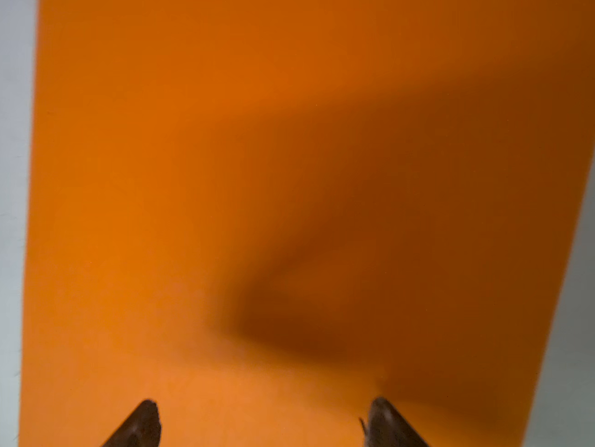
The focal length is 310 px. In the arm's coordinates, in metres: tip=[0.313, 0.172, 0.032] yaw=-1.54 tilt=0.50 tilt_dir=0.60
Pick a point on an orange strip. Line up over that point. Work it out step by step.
Orange strip: at (312, 143)
Going straight down, the gripper lands at: (280, 376)
Offset right in the image: about 0.011 m
Offset up in the image: about 0.081 m
Image right, in the arm's axes = (cos(yaw), sin(yaw)) = (cos(-1.54), sin(-1.54)) = (0.031, -1.000)
Image up, in the arm's axes = (-sin(yaw), cos(yaw)) = (1.000, 0.031)
Move = offset right * image right + offset up * image up = 0.011 * (0.031, -1.000) + 0.081 * (1.000, 0.031) = (0.081, -0.008) m
New position = tip + move = (0.313, 0.172) + (0.081, -0.008) = (0.394, 0.164) m
Length of the move = sqrt(0.081^2 + (-0.008)^2) = 0.081 m
Already lined up (within 0.02 m)? 0.081 >= 0.02, so no
